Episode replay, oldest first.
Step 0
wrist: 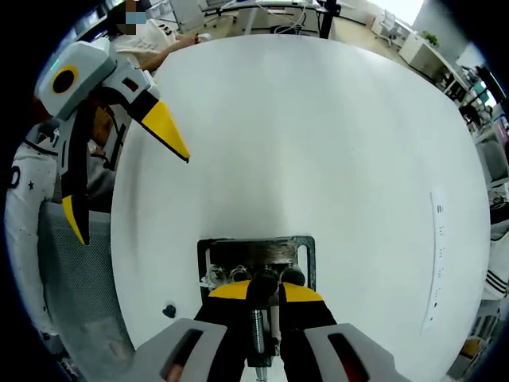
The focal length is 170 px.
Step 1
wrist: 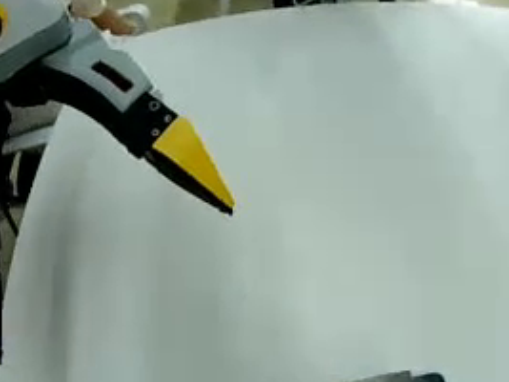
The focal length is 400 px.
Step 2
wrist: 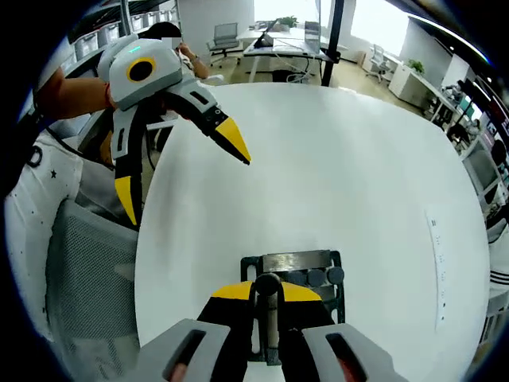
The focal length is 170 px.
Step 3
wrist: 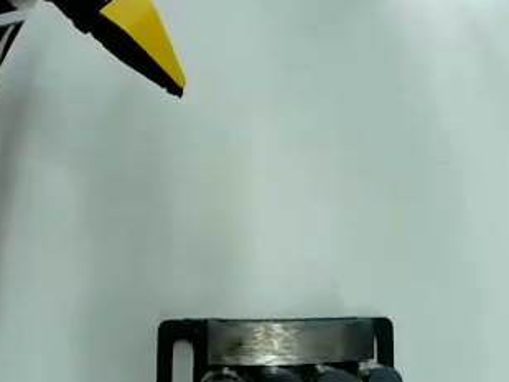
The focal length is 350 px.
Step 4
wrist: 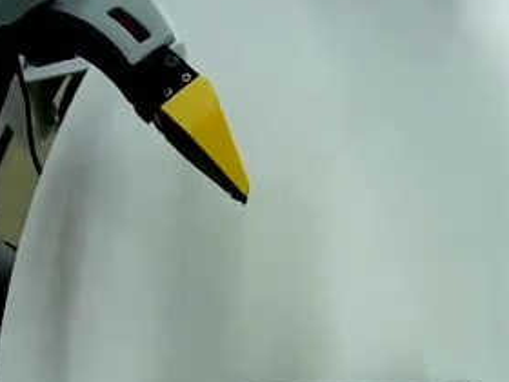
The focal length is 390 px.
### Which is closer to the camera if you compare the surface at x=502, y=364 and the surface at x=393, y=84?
the surface at x=502, y=364

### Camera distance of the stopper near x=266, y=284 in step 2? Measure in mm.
approximately 115 millimeters

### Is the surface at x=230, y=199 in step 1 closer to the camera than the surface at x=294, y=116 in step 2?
yes

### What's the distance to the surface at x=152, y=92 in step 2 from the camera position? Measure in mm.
approximately 124 millimeters

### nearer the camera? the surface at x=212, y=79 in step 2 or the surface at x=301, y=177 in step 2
the surface at x=301, y=177 in step 2

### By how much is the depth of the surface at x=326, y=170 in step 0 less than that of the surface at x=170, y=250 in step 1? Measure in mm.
88 millimeters

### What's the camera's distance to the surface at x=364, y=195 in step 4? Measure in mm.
approximately 247 millimeters

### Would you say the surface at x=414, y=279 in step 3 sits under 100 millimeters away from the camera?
no

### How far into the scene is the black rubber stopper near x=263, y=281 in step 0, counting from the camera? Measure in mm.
approximately 118 millimeters

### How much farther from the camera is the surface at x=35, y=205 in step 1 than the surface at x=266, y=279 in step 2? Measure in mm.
234 millimeters

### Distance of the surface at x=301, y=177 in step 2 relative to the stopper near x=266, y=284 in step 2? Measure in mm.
approximately 201 millimeters

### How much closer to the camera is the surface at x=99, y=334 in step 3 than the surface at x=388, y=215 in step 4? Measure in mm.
61 millimeters

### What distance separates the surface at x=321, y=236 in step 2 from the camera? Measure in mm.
approximately 232 millimeters

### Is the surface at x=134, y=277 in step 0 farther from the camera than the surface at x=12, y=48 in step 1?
yes

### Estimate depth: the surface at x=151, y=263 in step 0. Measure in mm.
approximately 190 millimeters

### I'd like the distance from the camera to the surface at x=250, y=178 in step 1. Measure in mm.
approximately 331 millimeters

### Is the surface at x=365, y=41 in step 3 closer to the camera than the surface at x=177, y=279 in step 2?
no

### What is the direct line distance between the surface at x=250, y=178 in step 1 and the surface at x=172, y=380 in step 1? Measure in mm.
approximately 170 millimeters

